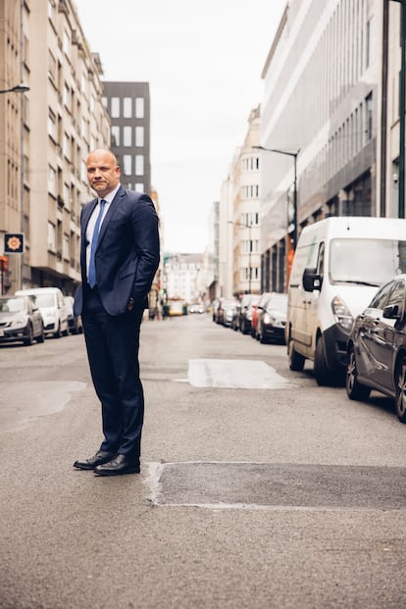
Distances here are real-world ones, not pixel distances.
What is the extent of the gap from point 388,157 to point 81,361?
2358 cm

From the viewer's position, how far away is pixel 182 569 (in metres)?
3.86

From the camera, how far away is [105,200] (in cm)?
612

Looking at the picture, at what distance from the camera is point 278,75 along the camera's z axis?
76.9 m

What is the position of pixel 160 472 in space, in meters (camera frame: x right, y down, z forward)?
(-0.27, 1.06, 6.09)

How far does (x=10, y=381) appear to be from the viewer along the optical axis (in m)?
13.3

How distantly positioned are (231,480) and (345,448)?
173 cm

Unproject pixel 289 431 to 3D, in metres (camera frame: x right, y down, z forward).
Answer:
(0.73, 1.08, 8.18)

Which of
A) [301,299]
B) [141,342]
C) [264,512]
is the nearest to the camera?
[264,512]

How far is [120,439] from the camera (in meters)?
6.26

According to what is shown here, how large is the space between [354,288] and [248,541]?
8.83m

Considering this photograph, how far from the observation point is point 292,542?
432cm

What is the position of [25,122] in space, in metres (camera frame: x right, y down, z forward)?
(-9.58, -9.87, 52.41)

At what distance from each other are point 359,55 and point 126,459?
41040mm

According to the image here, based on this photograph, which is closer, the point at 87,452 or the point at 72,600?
the point at 72,600

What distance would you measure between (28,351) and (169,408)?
13352mm

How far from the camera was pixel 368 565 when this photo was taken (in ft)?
13.1

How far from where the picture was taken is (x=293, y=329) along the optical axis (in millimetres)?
15422

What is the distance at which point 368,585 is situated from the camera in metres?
3.68

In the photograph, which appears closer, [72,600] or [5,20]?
[72,600]

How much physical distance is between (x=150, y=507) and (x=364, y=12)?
41624mm

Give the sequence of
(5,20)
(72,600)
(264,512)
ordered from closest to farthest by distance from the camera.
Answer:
(72,600), (264,512), (5,20)

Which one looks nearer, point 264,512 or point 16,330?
point 264,512
